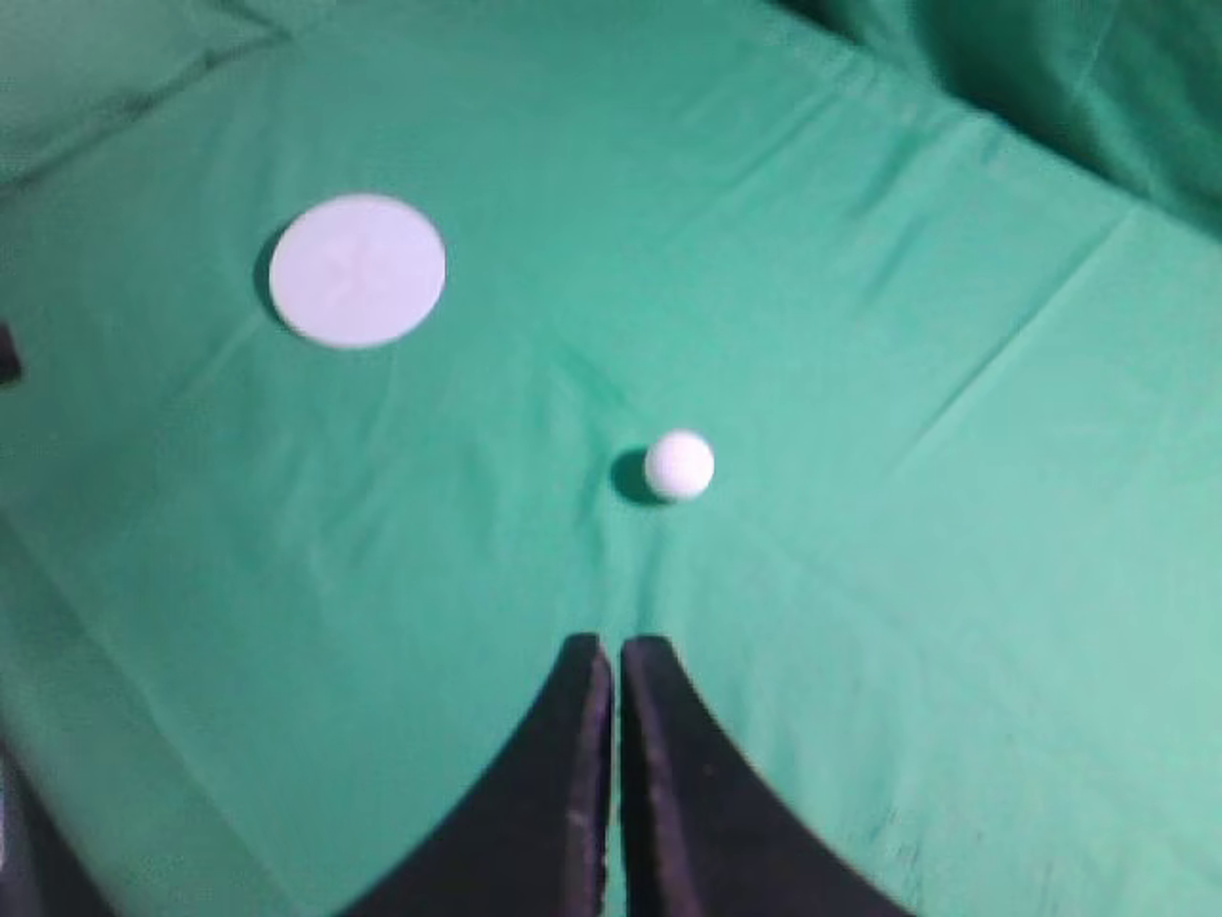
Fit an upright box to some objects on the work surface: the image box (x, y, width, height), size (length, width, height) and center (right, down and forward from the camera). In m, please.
- white ball: [643, 430, 71, 71], [0.040, 0.036, 0.036], [0.041, 0.008, 0.561] m

